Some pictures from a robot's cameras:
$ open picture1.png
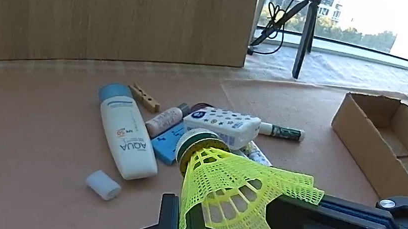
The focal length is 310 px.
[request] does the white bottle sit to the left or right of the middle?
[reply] left
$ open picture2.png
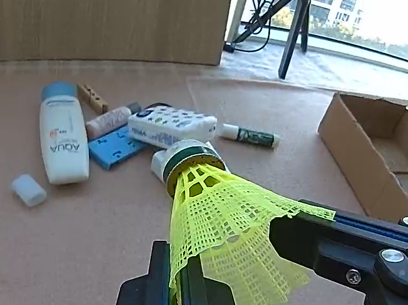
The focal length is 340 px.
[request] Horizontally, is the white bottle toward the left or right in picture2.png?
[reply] left
